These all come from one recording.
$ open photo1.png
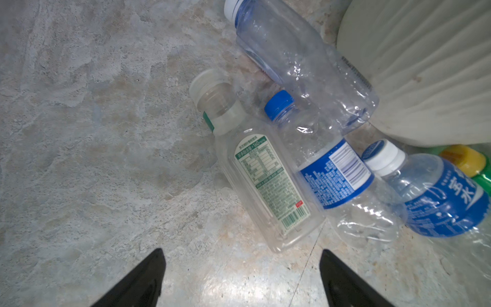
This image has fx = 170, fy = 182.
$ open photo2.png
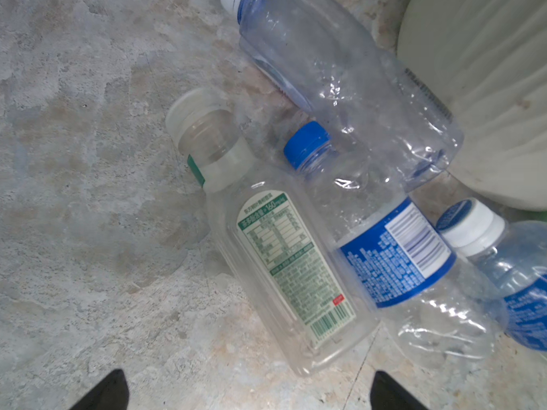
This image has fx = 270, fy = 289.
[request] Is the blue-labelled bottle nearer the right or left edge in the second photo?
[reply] Right
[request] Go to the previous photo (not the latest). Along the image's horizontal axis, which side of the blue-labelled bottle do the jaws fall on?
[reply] Left
